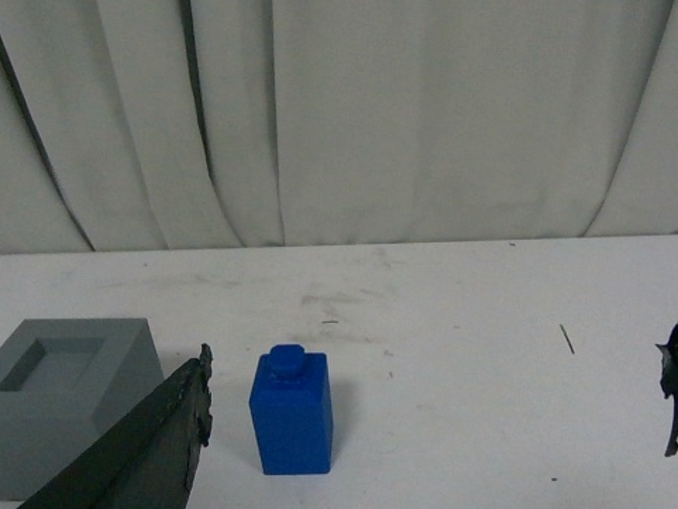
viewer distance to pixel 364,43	47 cm.
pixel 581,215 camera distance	59 cm.
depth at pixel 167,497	9 cm.
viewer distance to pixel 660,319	49 cm.
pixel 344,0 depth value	45 cm.
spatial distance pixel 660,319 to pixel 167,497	52 cm.
